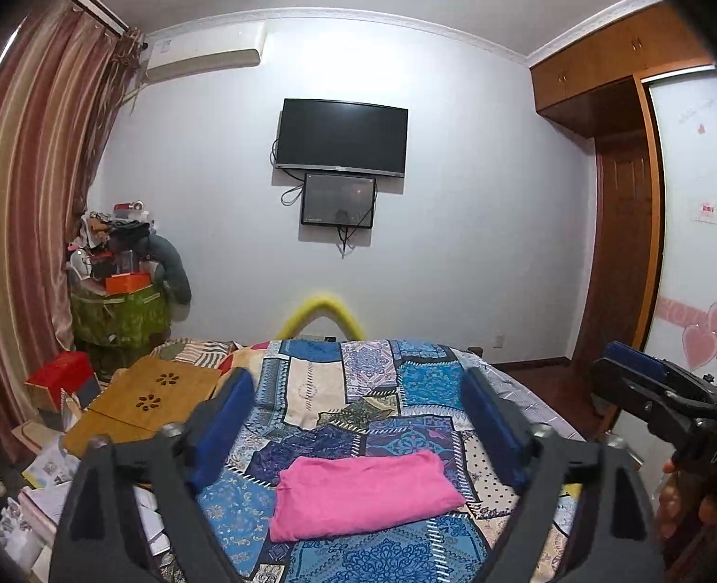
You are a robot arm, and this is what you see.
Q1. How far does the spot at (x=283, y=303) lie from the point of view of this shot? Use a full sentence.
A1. The spot at (x=283, y=303) sits 1.68 meters from the camera.

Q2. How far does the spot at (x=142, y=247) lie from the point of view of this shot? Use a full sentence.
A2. The spot at (x=142, y=247) sits 1.24 meters from the camera.

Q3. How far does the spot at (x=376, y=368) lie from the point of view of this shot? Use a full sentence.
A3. The spot at (x=376, y=368) sits 0.88 meters from the camera.

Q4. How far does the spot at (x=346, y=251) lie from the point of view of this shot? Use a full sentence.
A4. The spot at (x=346, y=251) sits 1.67 meters from the camera.

